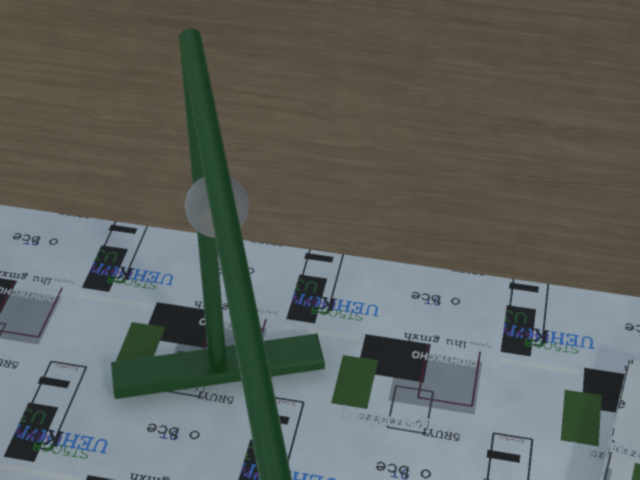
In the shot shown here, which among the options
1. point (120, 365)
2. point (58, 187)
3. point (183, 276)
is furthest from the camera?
point (58, 187)

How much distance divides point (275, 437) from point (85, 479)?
400mm

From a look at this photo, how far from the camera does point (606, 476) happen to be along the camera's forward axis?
872 millimetres

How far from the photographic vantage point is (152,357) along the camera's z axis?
96.6 cm

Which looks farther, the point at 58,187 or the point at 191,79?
the point at 58,187

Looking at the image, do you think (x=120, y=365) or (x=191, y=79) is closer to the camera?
(x=191, y=79)

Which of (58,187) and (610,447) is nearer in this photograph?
(610,447)

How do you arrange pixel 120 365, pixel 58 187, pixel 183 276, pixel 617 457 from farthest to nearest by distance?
pixel 58 187
pixel 183 276
pixel 120 365
pixel 617 457

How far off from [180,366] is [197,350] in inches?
0.78

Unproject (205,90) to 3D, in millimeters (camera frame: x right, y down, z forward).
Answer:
(-64, -84, 709)

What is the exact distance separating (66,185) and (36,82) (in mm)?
302

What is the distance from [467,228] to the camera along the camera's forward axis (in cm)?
208.7

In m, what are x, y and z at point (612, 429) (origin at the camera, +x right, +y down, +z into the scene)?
(0.212, 0.137, 0.919)

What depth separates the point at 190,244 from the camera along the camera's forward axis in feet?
3.510

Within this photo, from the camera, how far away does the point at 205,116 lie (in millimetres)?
692

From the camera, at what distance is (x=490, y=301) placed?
1.024 m

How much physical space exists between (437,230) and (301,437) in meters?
1.185

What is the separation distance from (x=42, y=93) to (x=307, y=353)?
150.4 centimetres

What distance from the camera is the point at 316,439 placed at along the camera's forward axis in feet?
3.038

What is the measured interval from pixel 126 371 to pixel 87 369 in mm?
37

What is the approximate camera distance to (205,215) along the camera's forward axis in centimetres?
67.2

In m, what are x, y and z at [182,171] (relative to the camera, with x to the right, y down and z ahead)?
(-0.237, -0.118, 2.187)

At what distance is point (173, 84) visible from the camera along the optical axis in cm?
236.1
